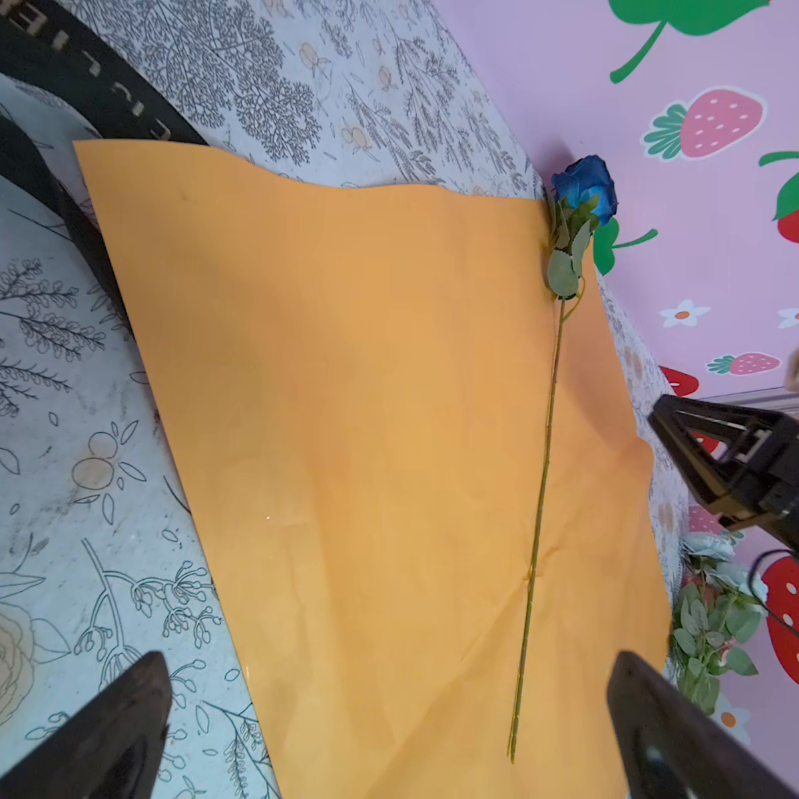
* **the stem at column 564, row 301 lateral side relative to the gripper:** right
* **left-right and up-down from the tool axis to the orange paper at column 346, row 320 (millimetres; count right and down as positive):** -24, -21
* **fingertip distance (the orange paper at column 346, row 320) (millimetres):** 190
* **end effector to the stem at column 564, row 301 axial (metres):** 0.389
